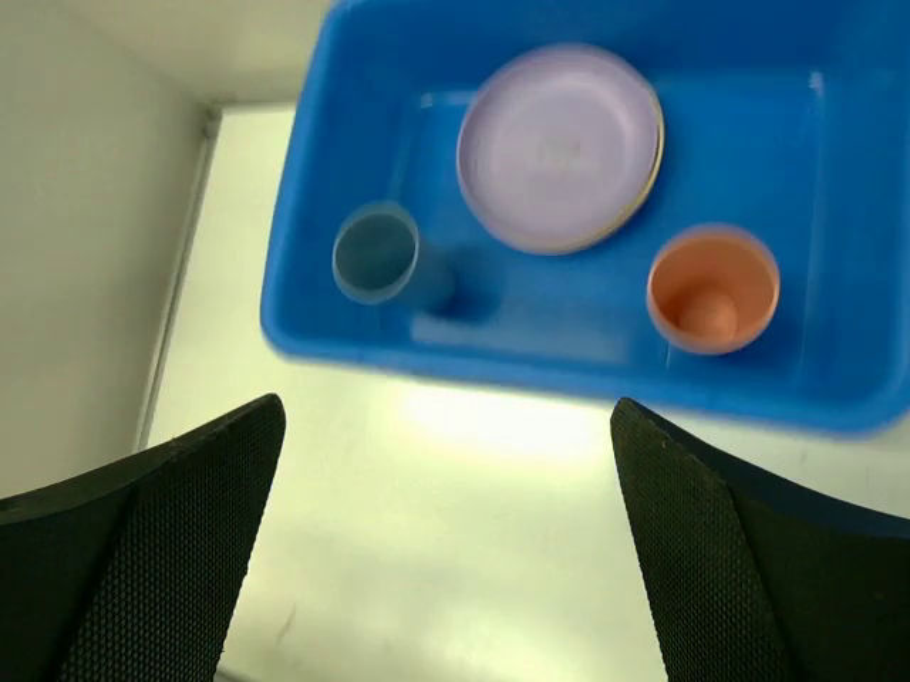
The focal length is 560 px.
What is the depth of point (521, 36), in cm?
55.0
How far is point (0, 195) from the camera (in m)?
0.61
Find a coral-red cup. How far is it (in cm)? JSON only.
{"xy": [715, 276], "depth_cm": 44.6}
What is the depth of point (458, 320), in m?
0.60
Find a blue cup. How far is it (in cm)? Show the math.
Location: (384, 263)
Opposite edges: (348, 217), (417, 309)
Size in pixels = sqrt((417 - 348)^2 + (309 - 217)^2) = 115 px
Physical size ≈ 10.9 cm
Distance from the camera = focal length * physical size / size in pixels = 560 * 10.9 / 115 = 53.1 cm
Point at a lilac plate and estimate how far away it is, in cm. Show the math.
Location: (560, 141)
Opposite edges: (483, 224), (636, 72)
Size in pixels = sqrt((636 - 483)^2 + (224 - 72)^2) = 216 px
Physical size ≈ 20.9 cm
Distance from the camera = focal length * physical size / size in pixels = 560 * 20.9 / 216 = 54.2 cm
